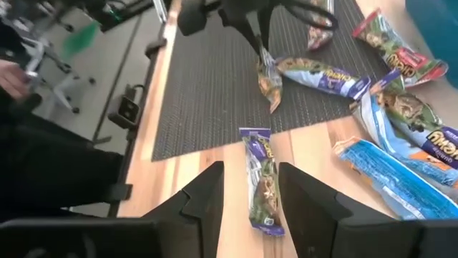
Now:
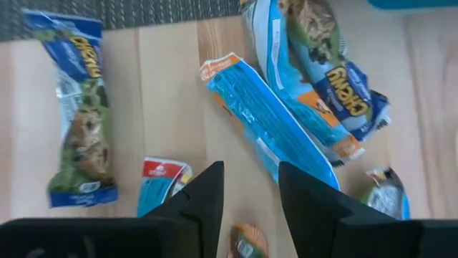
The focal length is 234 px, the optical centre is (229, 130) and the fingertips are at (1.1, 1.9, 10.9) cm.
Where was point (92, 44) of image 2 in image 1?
[267, 140]
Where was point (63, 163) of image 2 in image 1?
[254, 204]
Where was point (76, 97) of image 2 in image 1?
[258, 170]
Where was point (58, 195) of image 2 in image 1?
[253, 223]
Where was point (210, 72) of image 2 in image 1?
[340, 148]
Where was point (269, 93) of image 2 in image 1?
[386, 156]
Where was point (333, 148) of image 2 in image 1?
[453, 186]
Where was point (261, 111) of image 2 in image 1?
[382, 167]
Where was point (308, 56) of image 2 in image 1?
[409, 129]
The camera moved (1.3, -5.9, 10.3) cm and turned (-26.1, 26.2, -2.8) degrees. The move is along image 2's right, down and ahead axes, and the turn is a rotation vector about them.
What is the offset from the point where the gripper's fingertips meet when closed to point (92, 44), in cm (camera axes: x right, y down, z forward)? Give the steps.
Match in image 1: (267, 140)
Lens distortion: small
Without the rotation = (267, 140) rotated by (26.1, -26.2, 2.8) degrees = (156, 23)
Shift in x = 156 - 92 = 64 px
Pixels from centre = 156 - 229 = -73 px
Depth = (focal length * move right - pixels from centre * move ahead) / shift = (234 * 1.3 - (-73) * 10.3) / 64 = (304.2 - (-751.9)) / 64 = 1056.1 / 64 = 16.5 cm
Right of the camera ~ -9.8 cm
Down from the camera ~ -6.2 cm
From the fingertips = (right, down, depth) - fingertips = (-9.8, -6.2, 16.5) - (1.1, 1.9, 10.9) = (-10.9, -8.1, 5.6) cm
If I closed now, would that point be between the fingertips? no
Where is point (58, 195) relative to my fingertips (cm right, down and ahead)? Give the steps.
Match in image 1: (253, 223)
Lens distortion: small
Without the rotation = (253, 223) rotated by (26.1, -26.2, 2.8) degrees = (141, 111)
Shift in y = 111 - 195 = -84 px
Pixels from centre = 111 - 130 = -19 px
Depth = (focal length * move down - pixels from centre * move ahead) / shift = (234 * (-5.9) - (-19) * 10.3) / (-84) = (-1380.6 - (-195.7)) / (-84) = -1184.9 / (-84) = 14.1 cm
Right of the camera ~ -10.5 cm
Down from the camera ~ 3.9 cm
From the fingertips = (right, down, depth) - fingertips = (-10.5, 3.9, 14.1) - (1.1, 1.9, 10.9) = (-11.6, 2.0, 3.2) cm
If I closed now, would that point be between the fingertips? no
